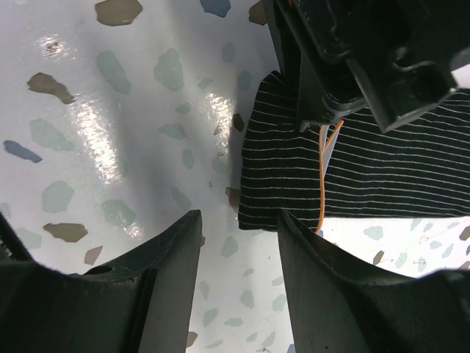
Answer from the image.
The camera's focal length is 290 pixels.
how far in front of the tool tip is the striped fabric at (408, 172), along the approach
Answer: around 0.050 m
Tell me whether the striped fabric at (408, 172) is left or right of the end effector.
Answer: right
